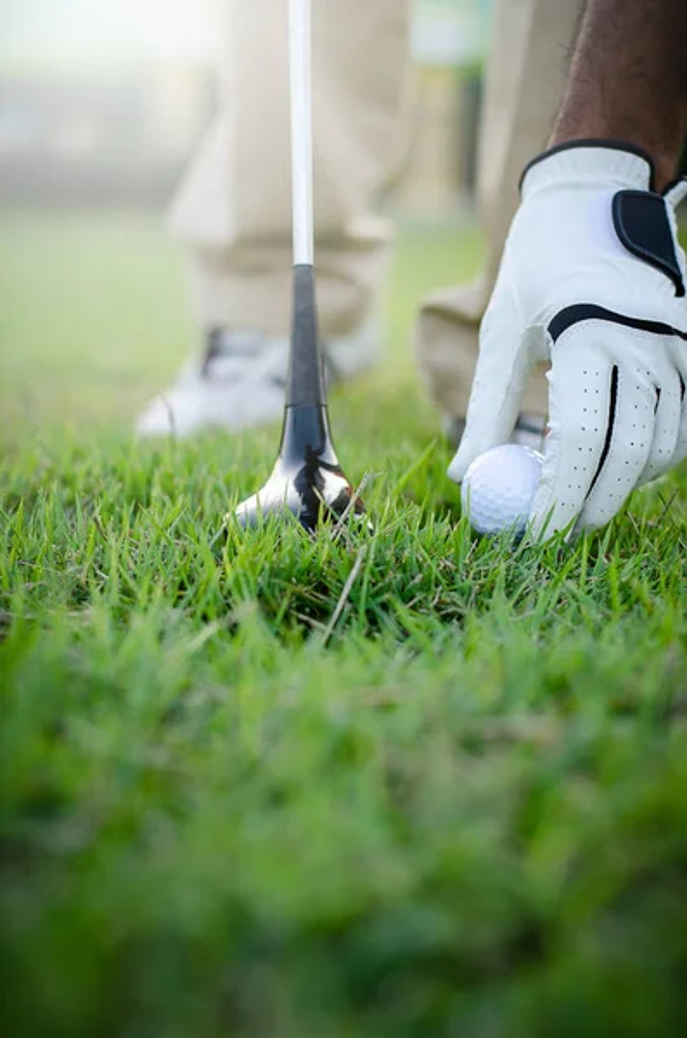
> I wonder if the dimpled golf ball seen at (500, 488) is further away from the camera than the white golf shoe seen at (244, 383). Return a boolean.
False
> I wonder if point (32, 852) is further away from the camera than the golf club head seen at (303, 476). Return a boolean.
False
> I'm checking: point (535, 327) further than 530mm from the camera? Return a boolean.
True
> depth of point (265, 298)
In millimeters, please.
About 1129mm.
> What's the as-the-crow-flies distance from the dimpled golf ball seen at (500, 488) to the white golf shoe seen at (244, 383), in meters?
About 0.439m.
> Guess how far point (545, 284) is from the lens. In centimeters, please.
About 68.2cm.
